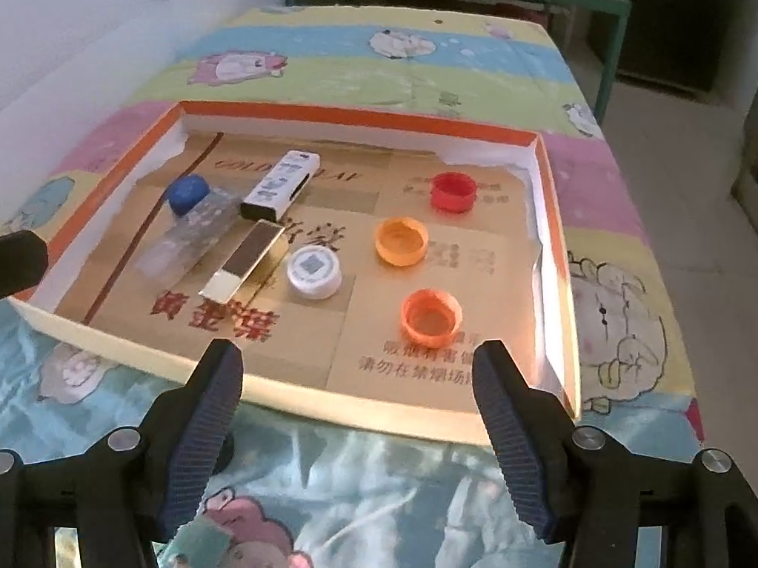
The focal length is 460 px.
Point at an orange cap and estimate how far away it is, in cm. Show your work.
Location: (433, 315)
Edges: (401, 318), (462, 318)
Span in the image = 462 - 401 = 61 px
Physical span ~ 3.1 cm
Distance = focal length * physical span / span in the image = 460 * 3.1 / 61 = 23.4 cm
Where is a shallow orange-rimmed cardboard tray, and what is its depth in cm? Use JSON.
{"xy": [338, 361], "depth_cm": 21.7}
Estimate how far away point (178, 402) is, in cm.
8.6
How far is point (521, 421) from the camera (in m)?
0.08
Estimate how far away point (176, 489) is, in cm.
6.8
